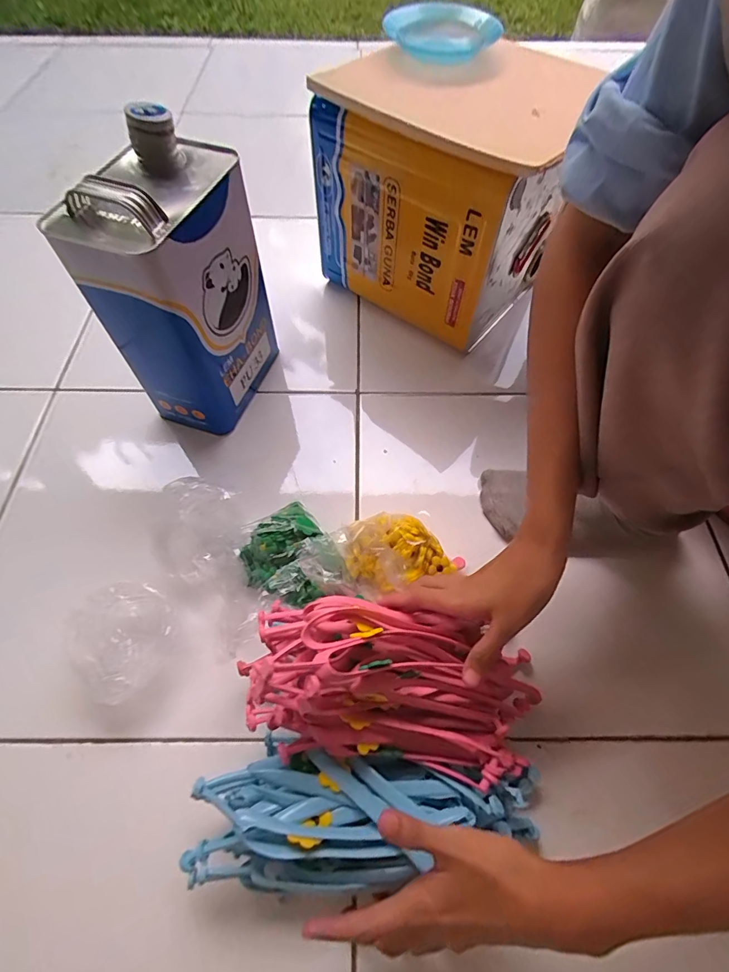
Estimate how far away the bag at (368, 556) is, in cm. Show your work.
Edge pixels: (308, 579), (434, 535)
Physical size ≈ 13.3 cm
Size in the image = √((434 - 308)² + (579 - 535)²) = 133 px
Focal length ≈ 430 px
Depth = focal length · physical size / size in the image = 430 · 13.3 / 133 = 43.0 cm
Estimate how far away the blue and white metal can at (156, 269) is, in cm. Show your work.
Edge pixels: (77, 181), (236, 425)
Physical size ≈ 30.6 cm
Size in the image = √((236 - 77)² + (425 - 181)²) = 291 px
Depth = focal length · physical size / size in the image = 430 · 30.6 / 291 = 45.2 cm
